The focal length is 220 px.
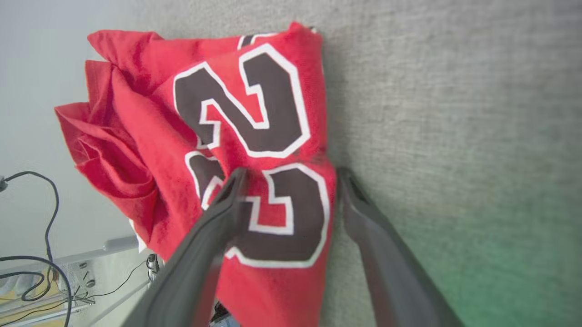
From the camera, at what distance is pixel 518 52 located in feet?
0.176

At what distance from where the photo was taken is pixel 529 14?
0.051 meters

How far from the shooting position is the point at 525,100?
54 mm

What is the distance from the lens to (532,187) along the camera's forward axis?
5.6 centimetres

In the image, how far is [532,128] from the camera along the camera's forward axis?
5.4 cm

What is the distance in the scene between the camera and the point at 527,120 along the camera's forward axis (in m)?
0.055

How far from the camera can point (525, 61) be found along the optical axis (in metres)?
0.053

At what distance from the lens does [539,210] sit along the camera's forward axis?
0.056 m
